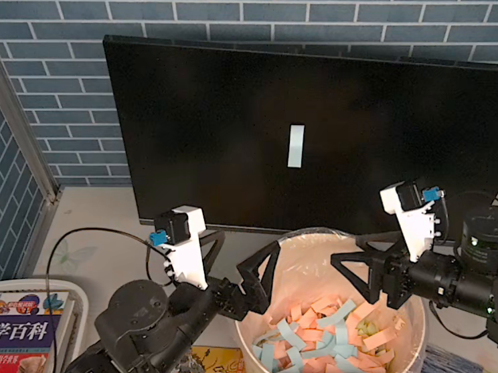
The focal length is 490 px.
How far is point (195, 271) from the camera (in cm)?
55.1
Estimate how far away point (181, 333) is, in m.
0.539
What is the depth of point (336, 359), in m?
0.804
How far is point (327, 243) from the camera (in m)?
0.762
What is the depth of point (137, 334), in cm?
45.8
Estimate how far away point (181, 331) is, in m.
0.543
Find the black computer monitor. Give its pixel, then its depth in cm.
(268, 138), 74.5 cm
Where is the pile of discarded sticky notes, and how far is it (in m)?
(328, 344), 0.804 m
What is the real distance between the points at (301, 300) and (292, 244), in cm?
16.3
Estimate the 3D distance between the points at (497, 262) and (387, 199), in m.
0.142
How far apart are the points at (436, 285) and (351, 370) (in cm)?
29.5
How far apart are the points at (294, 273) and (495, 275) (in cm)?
35.4
